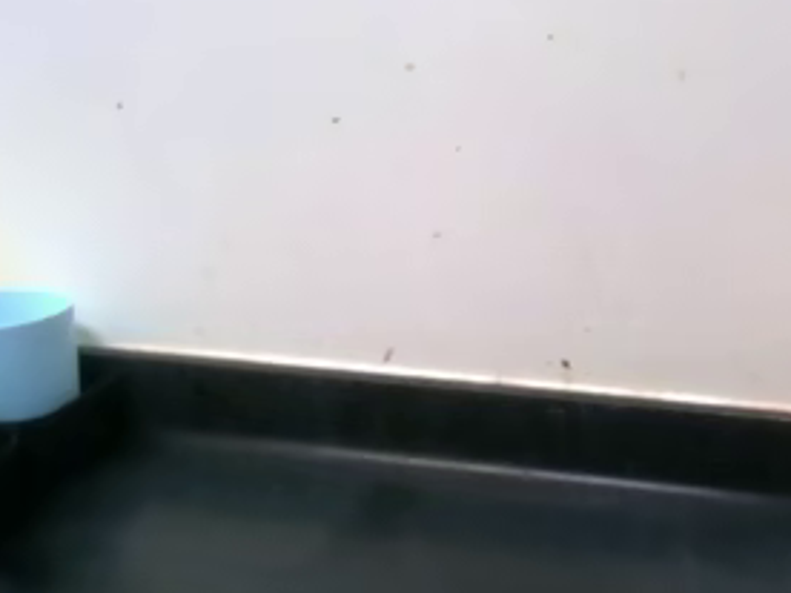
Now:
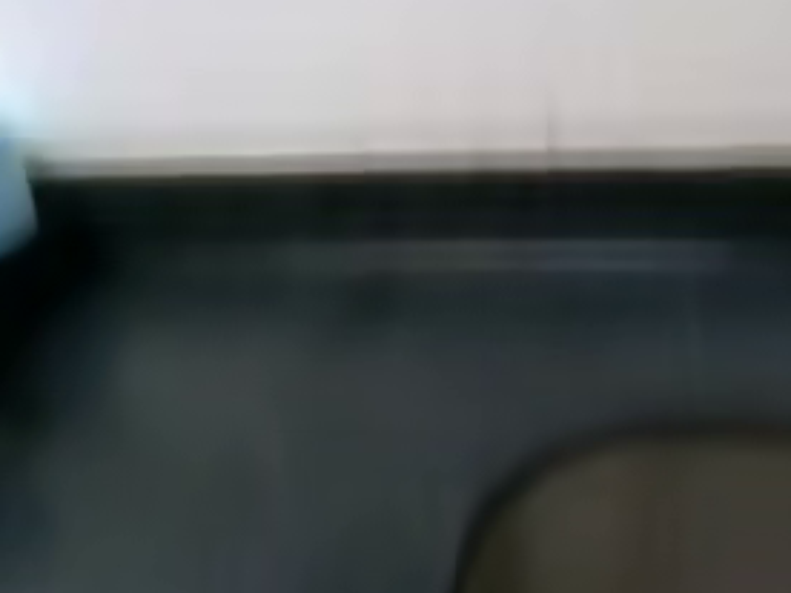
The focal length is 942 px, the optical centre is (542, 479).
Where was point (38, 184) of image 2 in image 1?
[86, 352]
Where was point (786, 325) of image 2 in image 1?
[773, 567]
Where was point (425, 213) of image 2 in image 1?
[444, 424]
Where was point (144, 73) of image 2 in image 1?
[206, 272]
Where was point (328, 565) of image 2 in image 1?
out of view
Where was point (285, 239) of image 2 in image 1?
[308, 432]
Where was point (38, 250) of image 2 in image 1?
[76, 414]
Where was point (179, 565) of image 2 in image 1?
out of view
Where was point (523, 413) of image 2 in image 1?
out of view
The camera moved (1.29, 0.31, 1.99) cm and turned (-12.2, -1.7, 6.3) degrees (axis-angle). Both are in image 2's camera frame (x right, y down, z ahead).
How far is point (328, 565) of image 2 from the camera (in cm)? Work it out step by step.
Same point in image 1: out of view, so can't triangulate
Estimated depth: about 32.9 cm
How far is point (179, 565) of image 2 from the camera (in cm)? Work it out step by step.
Same point in image 1: out of view, so can't triangulate
Estimated depth: about 33.5 cm
